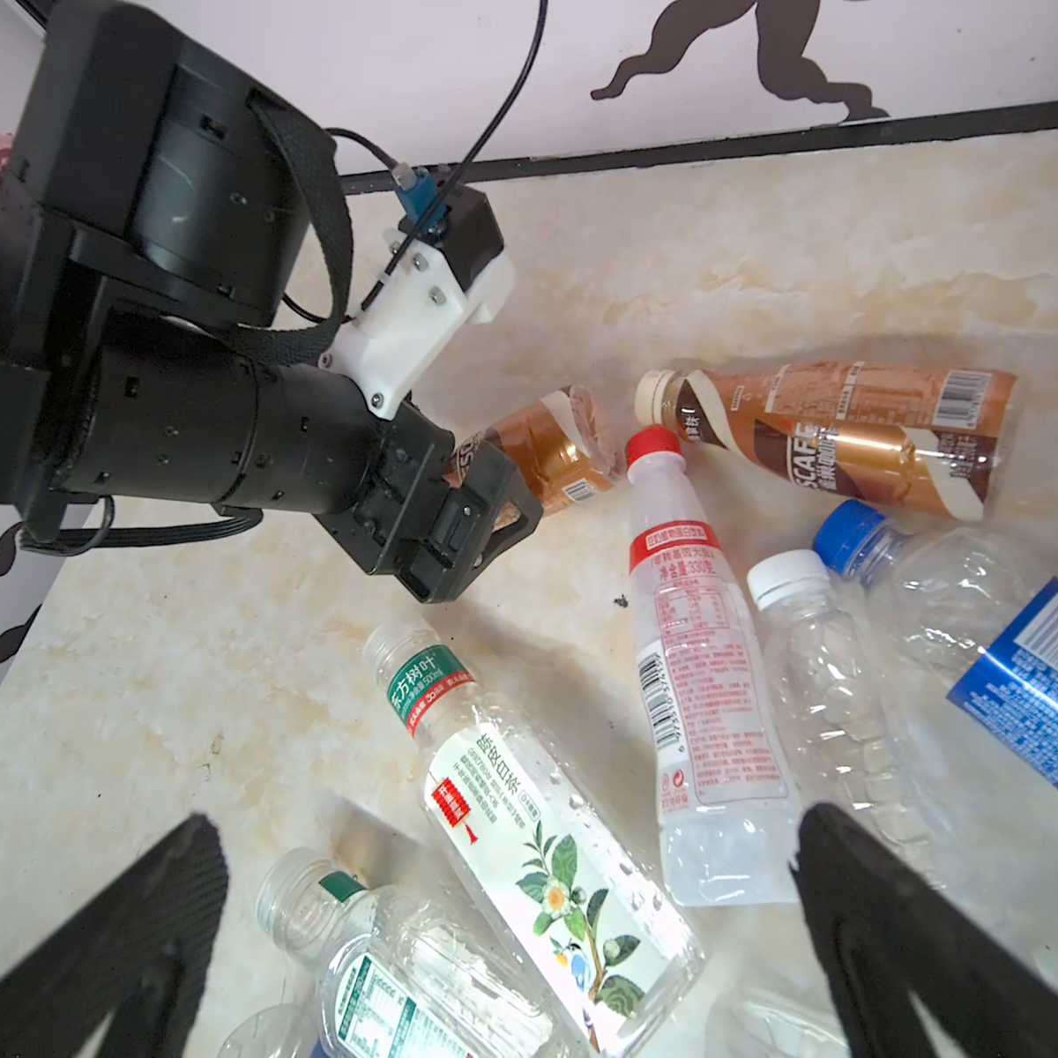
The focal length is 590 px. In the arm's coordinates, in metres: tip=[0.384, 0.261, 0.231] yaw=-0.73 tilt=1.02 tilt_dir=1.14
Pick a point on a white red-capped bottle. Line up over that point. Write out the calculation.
White red-capped bottle: at (729, 806)
Where the gripper would land: (681, 838)
Error right in the image ≈ 0.018 m
Error up in the image ≈ 0.010 m
Image right, in the arm's axes = (cos(yaw), sin(yaw)) = (cos(-0.73), sin(-0.73)) = (0.745, -0.667)
Image up, in the arm's axes = (-sin(yaw), cos(yaw)) = (0.667, 0.745)
Move = error right * image right + error up * image up = 0.018 * (0.745, -0.667) + 0.010 * (0.667, 0.745) = (0.020, -0.005) m
Goal = tip + move = (0.384, 0.261) + (0.020, -0.005) = (0.404, 0.256) m
Length of the move = sqrt(0.020^2 + (-0.005)^2) = 0.021 m
Lined up before moving (within 0.02 m)? 0.021 >= 0.02, so no
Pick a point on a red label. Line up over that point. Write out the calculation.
Red label: at (676, 534)
Where the gripper would land: (681, 838)
Error right in the image ≈ 0.012 m
Error up in the image ≈ 0.117 m
Image right, in the arm's axes = (cos(yaw), sin(yaw)) = (cos(-0.73), sin(-0.73)) = (0.745, -0.667)
Image up, in the arm's axes = (-sin(yaw), cos(yaw)) = (0.667, 0.745)
Move = error right * image right + error up * image up = 0.012 * (0.745, -0.667) + 0.117 * (0.667, 0.745) = (0.087, 0.079) m
Goal = tip + move = (0.384, 0.261) + (0.087, 0.079) = (0.471, 0.340) m
Length of the move = sqrt(0.087^2 + 0.079^2) = 0.118 m
Lined up before moving (within 0.02 m)? 0.118 >= 0.02, so no
